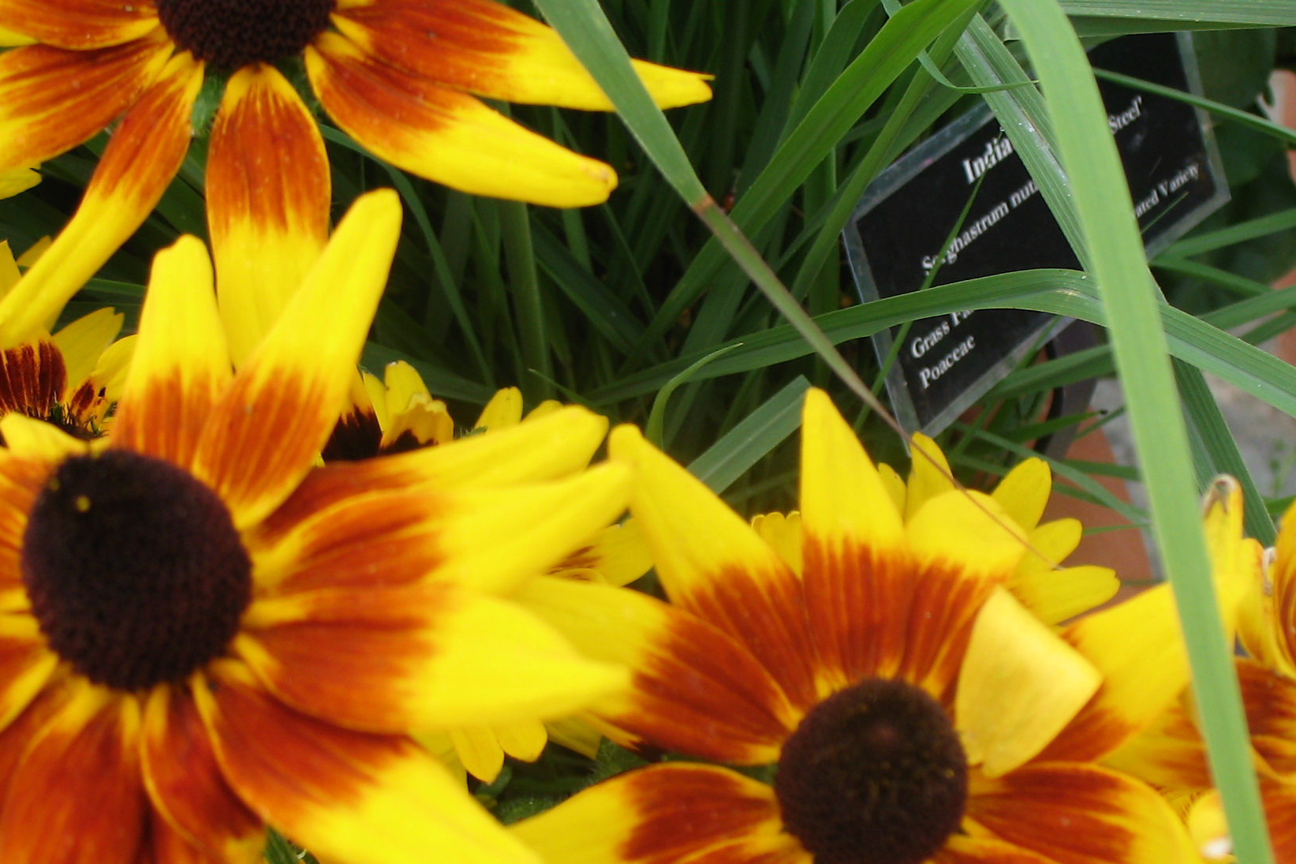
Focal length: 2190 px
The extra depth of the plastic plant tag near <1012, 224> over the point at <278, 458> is 8 inches.
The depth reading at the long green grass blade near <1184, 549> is 9 inches.
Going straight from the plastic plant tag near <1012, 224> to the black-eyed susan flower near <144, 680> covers 10 inches.
